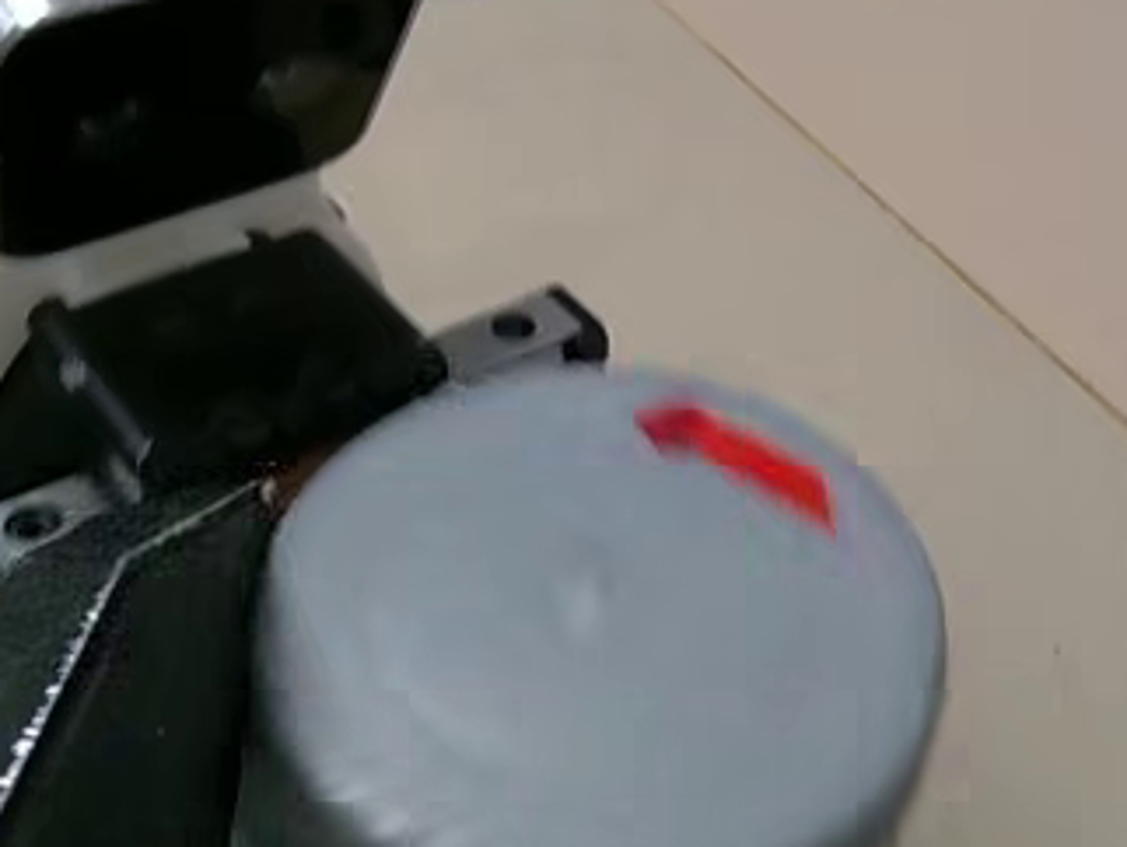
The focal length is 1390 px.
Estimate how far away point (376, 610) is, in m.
0.093
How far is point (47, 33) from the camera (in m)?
0.108
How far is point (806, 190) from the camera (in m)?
0.491
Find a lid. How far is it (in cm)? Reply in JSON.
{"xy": [596, 638], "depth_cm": 9.1}
